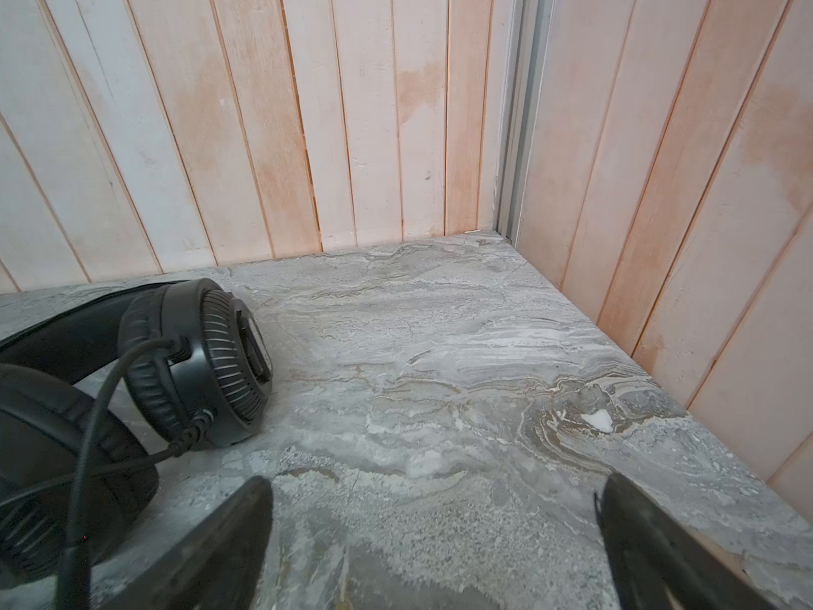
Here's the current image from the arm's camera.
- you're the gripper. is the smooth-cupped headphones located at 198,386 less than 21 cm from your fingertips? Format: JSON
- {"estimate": true}
